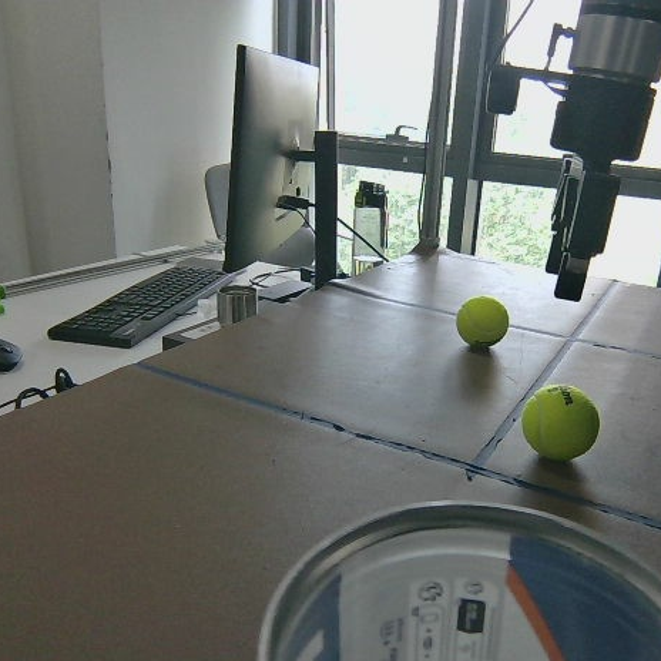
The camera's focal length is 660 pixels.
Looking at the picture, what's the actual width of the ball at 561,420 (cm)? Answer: Approx. 6.5 cm.
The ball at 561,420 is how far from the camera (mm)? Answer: Approx. 566 mm.
